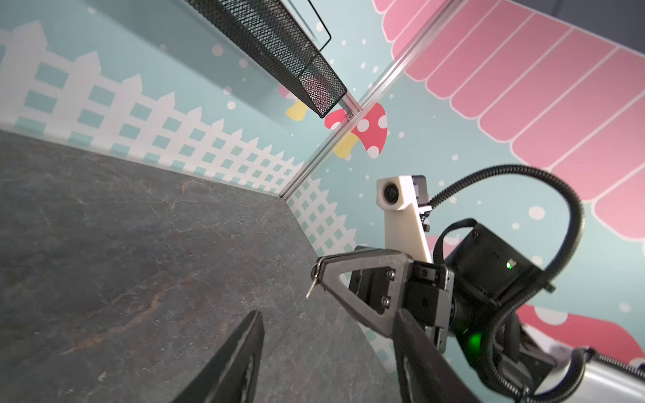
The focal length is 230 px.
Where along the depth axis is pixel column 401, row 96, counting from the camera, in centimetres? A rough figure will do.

79 cm

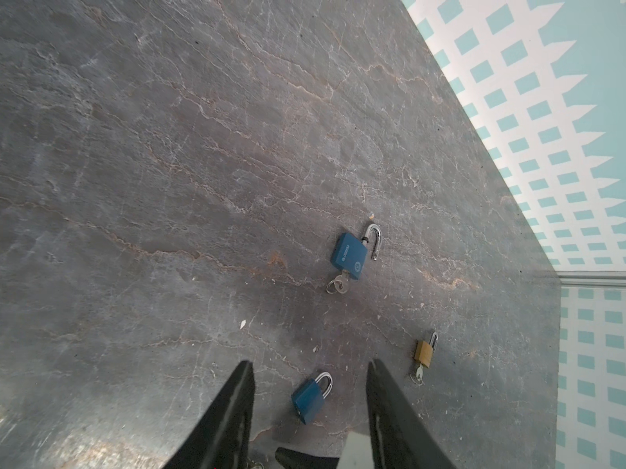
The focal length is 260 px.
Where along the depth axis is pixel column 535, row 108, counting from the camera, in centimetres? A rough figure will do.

50 cm

